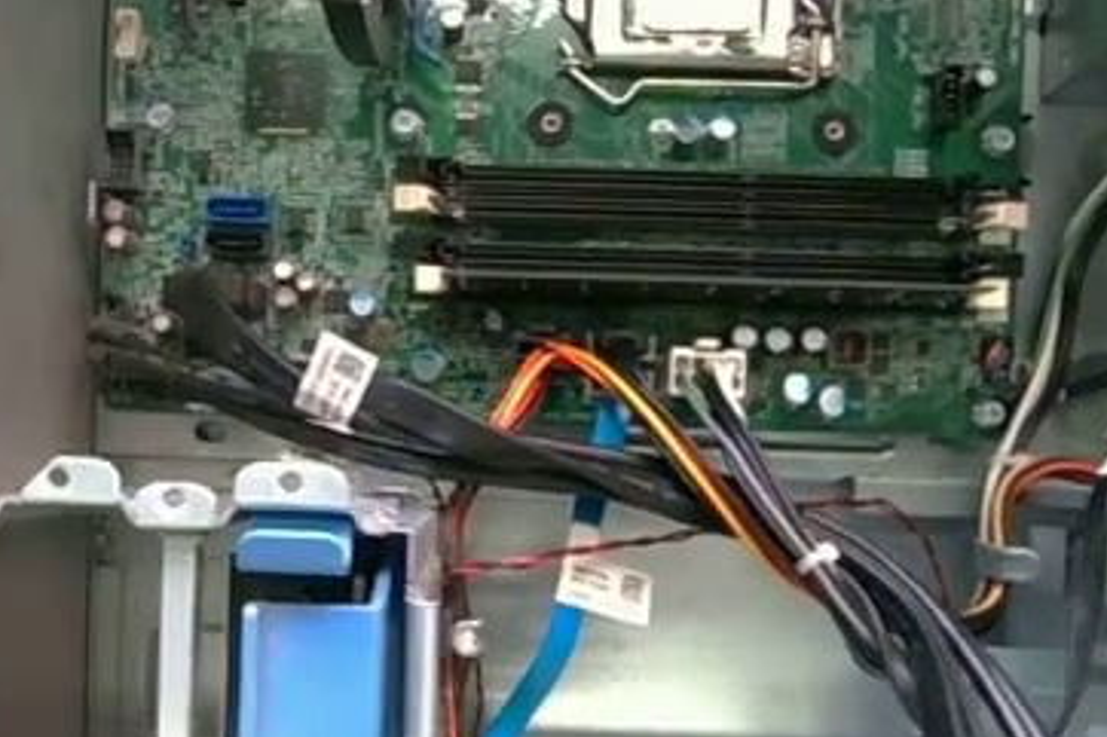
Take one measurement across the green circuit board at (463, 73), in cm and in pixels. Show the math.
Actual size ≈ 24.4 cm
Endpoints: (107, 66), (1021, 84)
Apparent size = sqrt((1021 - 107)^2 + (84 - 66)^2) = 914 px
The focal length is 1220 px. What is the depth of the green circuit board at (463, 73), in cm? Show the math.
Distance from the camera = focal length * actual size / apparent size = 1220 * 24.4 / 914 = 32.6 cm
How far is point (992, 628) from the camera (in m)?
0.296
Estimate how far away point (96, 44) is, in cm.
32.1
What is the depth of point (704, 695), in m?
0.343
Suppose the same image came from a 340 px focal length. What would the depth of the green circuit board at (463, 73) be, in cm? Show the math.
Distance from the camera = focal length * actual size / apparent size = 340 * 24.4 / 914 = 9.1 cm
